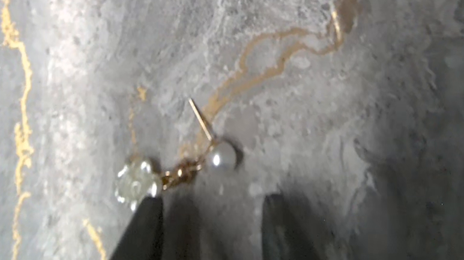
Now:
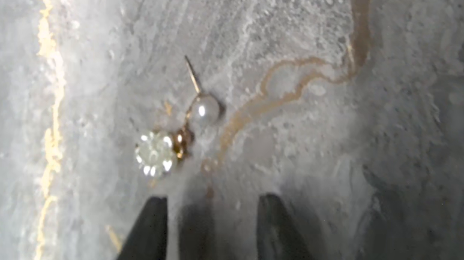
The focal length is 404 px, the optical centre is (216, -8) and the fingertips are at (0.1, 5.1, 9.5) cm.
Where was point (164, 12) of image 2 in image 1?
out of view
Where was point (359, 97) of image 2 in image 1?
[347, 68]
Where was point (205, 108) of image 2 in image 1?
[180, 90]
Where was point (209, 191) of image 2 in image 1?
[189, 177]
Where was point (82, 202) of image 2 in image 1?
[57, 196]
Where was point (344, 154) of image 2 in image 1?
[333, 129]
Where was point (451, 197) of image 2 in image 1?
[451, 167]
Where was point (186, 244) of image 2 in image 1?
[170, 235]
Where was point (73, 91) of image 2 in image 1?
[40, 82]
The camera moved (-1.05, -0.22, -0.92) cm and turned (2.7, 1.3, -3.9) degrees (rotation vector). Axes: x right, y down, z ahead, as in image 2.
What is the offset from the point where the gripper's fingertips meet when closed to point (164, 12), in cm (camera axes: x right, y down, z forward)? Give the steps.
Match in image 1: out of view, so can't triangulate
Depth by eye ≈ 12.1 cm
Right of the camera = (x - centre x) · depth / focal length = (164 - 216) · 12.1 / 404 = -1.6 cm
Down from the camera = (y - centre y) · depth / focal length = (12 - (-8)) · 12.1 / 404 = 0.6 cm
Offset = (right, down, depth) - fingertips = (-1.6, 0.6, 12.1) - (0.1, 5.1, 9.5) = (-1.7, -4.5, 2.6) cm
Would the fingertips close on that exact spot? no
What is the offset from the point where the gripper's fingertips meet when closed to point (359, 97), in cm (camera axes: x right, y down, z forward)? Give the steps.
Match in image 1: (347, 68)
Lens distortion: small
Without the rotation = (347, 68) rotated by (-2.7, -1.3, 3.9) degrees = (332, 96)
Parallax in x = 332 - 359 = -27 px
Pixels from centre = 332 - 216 = 116 px
Depth = (focal length · move right - pixels from centre · move ahead) / parallax = (404 · (-1.05) - 116 · (-0.92)) / (-27) = (-424.2 - (-106.72)) / (-27) = -317.48 / (-27) = 11.8 cm
Right of the camera ≈ 4.2 cm
Down from the camera ≈ 2.9 cm
Offset = (right, down, depth) - fingertips = (4.2, 2.9, 11.8) - (0.1, 5.1, 9.5) = (4.1, -2.2, 2.3) cm
Would the fingertips close on that exact spot? no
